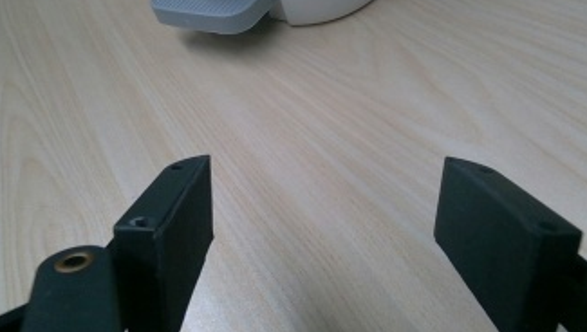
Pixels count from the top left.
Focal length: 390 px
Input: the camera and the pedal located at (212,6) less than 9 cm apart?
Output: no
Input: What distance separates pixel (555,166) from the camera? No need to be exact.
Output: About 14 cm from the camera.
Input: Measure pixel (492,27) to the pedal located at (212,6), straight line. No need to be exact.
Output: Somewhere around 14 cm.
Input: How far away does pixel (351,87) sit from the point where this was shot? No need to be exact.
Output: 19 cm from the camera.
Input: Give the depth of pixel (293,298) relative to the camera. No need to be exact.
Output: I'd estimate 14 cm.
